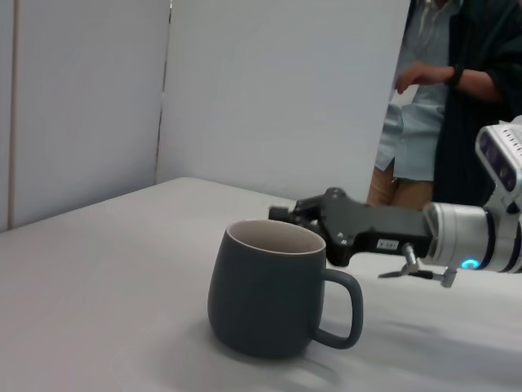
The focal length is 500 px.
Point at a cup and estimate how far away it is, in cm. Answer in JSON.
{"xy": [271, 273], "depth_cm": 36.8}
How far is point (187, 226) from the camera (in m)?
0.67
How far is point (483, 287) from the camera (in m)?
0.60
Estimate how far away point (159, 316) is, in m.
0.43
